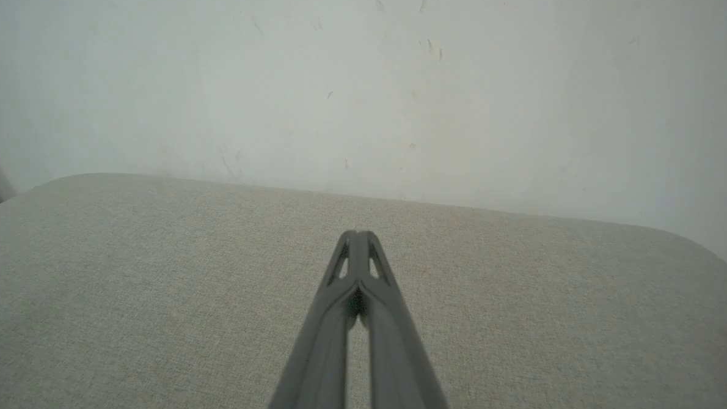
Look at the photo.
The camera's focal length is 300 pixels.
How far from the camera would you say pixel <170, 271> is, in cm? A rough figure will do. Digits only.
29
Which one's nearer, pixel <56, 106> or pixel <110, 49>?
pixel <110, 49>
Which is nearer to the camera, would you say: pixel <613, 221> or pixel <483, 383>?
pixel <483, 383>
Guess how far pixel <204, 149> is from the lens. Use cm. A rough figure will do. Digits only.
63
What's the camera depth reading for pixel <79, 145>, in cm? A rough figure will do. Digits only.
68
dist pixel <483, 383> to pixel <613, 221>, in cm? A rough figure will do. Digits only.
53
